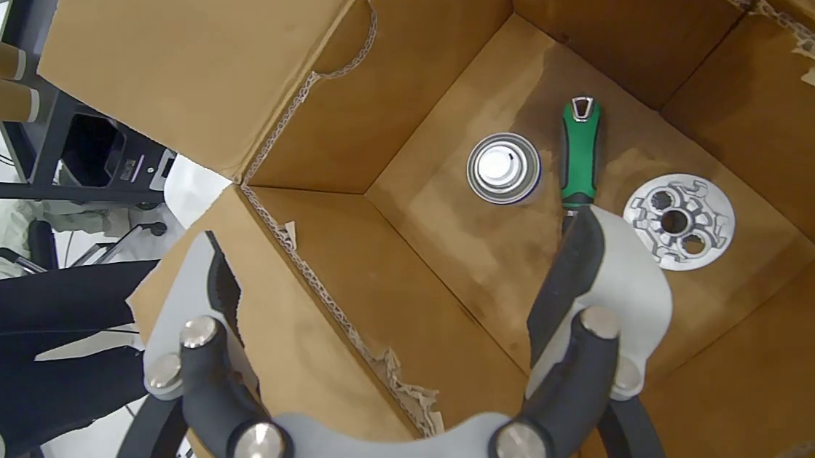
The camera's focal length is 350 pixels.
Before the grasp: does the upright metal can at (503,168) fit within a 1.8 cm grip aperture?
No
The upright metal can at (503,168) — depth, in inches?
Approx. 8 in
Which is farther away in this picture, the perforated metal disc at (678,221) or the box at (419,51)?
The box
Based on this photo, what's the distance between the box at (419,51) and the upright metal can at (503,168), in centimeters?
Approx. 11 cm
